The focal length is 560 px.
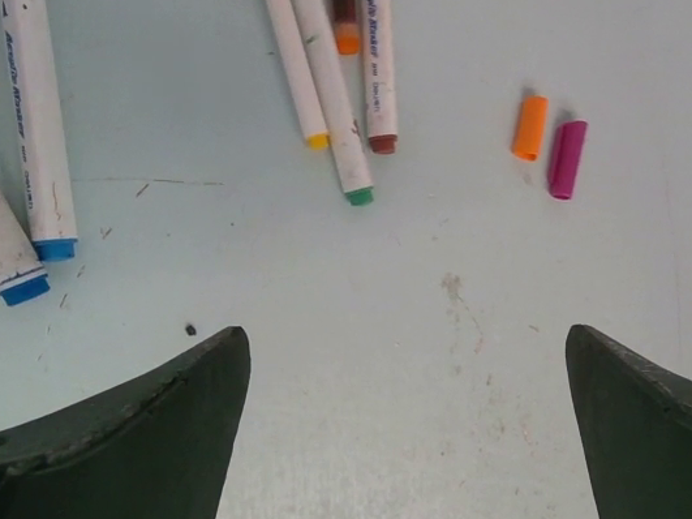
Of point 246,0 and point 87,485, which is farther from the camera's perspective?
point 246,0

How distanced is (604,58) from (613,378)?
253mm

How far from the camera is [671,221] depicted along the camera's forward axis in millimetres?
322

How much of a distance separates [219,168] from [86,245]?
5.4 centimetres

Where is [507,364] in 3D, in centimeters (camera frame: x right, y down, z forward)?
(8.2, 5.3, 27.5)

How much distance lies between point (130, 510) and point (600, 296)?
0.899 feet

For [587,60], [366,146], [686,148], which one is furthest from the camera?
[686,148]

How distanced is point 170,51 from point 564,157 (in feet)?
0.621

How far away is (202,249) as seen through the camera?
220 mm

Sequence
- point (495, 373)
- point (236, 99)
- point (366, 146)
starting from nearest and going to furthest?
point (236, 99) → point (366, 146) → point (495, 373)

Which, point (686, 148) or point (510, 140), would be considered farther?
point (686, 148)

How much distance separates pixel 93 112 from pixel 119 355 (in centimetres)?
8.5

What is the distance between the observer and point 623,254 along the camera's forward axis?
0.306 m

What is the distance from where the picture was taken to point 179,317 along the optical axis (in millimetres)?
217

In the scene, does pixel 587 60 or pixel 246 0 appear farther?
pixel 587 60

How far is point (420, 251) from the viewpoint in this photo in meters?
0.255

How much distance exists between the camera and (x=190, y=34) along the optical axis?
21.8 centimetres

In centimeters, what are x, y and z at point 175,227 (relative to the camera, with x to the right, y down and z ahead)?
(-6.2, -1.2, 21.6)

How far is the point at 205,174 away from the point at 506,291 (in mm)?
151

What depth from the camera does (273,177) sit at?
23.0 centimetres

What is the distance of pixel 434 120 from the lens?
25.8 cm

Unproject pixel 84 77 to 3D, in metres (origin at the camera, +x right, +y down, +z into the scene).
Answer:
(-0.089, -0.062, 0.206)

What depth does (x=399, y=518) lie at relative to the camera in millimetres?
252
